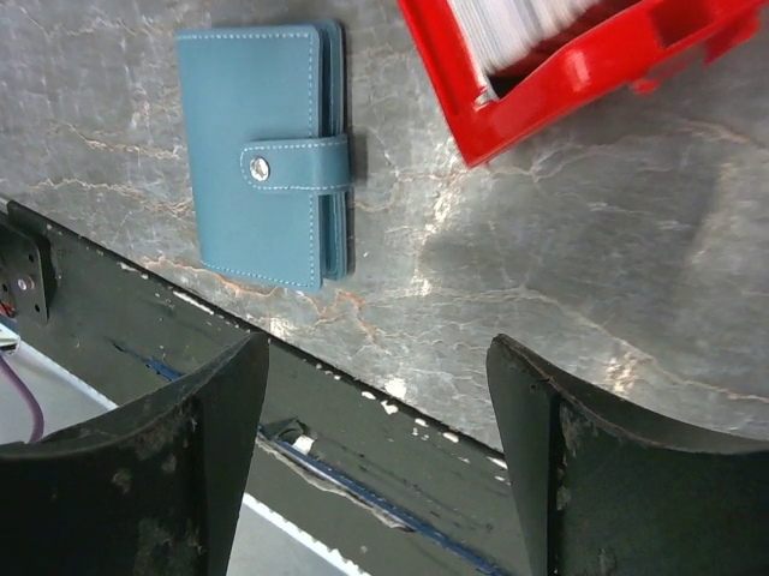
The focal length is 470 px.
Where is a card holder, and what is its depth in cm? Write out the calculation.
Position in the image: (262, 89)
Edge pixels: (258, 27), (274, 284)
Span in the image = sqrt((274 - 258)^2 + (284 - 27)^2) = 257 px
Physical span ≈ 10.3 cm
Depth = focal length * physical span / span in the image = 470 * 10.3 / 257 = 18.8 cm
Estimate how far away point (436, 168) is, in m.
0.179
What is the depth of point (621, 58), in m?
0.077
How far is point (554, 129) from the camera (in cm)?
15.6
